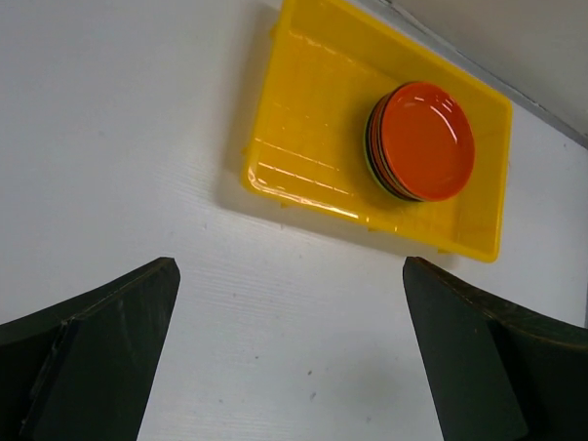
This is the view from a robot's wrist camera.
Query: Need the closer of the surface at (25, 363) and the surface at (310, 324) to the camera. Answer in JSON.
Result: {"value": "surface at (25, 363)"}
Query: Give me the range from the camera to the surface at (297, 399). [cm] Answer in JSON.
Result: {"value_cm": 43.4}
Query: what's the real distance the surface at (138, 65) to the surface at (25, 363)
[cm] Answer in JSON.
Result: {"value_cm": 38.2}
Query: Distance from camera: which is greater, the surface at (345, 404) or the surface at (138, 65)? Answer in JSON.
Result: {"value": "surface at (345, 404)"}
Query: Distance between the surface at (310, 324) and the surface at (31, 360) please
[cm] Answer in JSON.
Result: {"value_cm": 39.4}
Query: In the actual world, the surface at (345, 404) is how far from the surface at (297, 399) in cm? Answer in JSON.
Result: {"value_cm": 6.7}
